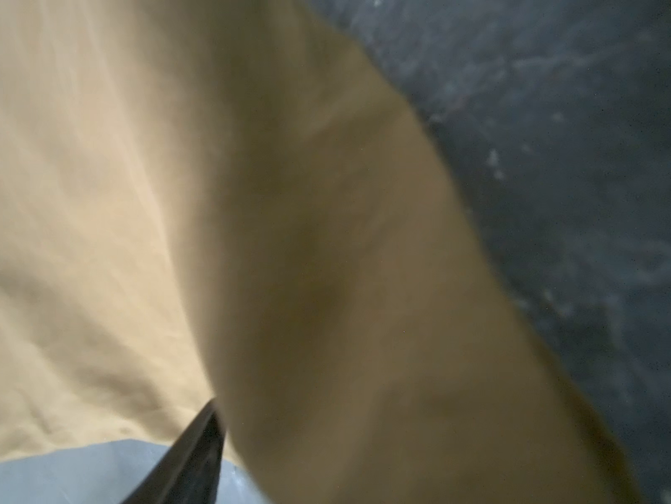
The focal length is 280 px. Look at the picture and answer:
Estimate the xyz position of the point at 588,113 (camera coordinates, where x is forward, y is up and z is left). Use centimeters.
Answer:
(5.8, 2.4, -4.7)

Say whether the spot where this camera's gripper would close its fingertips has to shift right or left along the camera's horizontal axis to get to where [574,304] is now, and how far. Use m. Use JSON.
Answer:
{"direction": "right", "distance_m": 0.061}

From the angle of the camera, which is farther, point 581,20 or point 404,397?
point 404,397

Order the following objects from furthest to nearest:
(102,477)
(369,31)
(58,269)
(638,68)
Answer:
(102,477) → (58,269) → (369,31) → (638,68)

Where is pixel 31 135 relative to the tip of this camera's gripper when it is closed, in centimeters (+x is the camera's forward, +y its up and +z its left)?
(1.5, 9.8, 12.1)

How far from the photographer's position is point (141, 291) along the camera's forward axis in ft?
0.371

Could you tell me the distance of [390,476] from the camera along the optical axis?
8.2 centimetres

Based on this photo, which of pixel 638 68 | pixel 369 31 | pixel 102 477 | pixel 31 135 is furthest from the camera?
pixel 102 477

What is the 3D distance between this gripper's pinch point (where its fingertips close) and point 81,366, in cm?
13.0

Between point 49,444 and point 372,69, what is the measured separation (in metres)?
0.269

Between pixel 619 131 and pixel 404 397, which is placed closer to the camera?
pixel 619 131

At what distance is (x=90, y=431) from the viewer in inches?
5.96

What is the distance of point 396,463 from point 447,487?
0.023m

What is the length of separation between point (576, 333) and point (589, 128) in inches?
1.54

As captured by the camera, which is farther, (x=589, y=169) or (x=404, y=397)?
(x=404, y=397)

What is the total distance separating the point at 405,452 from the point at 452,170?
0.235 ft

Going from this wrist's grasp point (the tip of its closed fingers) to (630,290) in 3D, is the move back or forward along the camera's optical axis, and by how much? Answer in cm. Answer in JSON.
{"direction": "back", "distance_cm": 3.4}

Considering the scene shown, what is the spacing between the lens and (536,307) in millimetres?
69

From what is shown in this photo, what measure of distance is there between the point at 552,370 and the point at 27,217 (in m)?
0.216

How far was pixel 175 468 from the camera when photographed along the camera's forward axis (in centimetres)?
6.2

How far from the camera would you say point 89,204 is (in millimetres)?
107

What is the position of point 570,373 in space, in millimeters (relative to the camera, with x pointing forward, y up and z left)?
(68, -25, -52)

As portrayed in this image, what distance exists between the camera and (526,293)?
70 mm

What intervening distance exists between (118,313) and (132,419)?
0.058 metres

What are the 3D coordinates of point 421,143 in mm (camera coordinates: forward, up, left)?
(75, 26, -22)

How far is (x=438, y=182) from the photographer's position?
0.074 m

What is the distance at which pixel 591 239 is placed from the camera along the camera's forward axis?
61 mm
